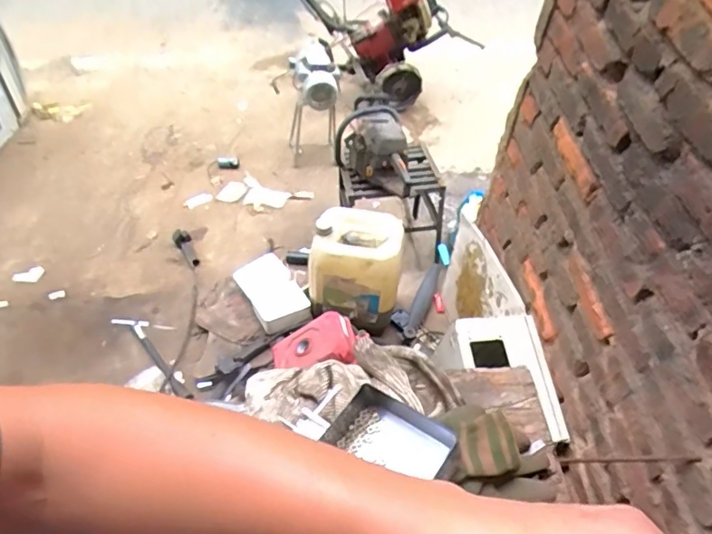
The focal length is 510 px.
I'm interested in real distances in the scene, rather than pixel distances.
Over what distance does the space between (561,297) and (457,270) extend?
0.61 m

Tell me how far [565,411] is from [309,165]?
1.81m

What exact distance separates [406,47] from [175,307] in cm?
170.2

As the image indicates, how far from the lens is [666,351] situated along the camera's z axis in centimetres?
79.7

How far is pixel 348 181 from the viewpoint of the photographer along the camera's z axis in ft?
6.41

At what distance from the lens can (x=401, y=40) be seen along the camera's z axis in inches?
97.75

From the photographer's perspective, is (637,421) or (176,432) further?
(637,421)

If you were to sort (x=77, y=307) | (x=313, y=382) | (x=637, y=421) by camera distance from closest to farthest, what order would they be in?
(x=313, y=382) < (x=637, y=421) < (x=77, y=307)

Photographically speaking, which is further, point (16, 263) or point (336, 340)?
point (16, 263)

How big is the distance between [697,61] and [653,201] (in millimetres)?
210

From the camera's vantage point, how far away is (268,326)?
1.63 metres

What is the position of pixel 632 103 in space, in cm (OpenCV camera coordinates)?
(46.4, -27.4, 86.3)

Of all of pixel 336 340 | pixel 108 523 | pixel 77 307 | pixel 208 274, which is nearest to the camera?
pixel 108 523

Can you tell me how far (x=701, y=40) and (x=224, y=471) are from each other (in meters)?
0.81

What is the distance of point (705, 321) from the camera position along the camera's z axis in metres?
0.72

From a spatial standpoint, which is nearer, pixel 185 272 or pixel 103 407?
pixel 103 407

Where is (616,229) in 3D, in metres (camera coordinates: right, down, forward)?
(0.465, -0.067, 0.920)

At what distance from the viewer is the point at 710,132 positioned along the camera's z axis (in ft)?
2.28

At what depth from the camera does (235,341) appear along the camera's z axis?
1666 mm

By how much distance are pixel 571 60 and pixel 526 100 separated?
0.697 ft

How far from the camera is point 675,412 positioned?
775 mm

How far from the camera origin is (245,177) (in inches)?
101.95

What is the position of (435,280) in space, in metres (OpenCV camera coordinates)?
(0.282, 0.047, 1.832)
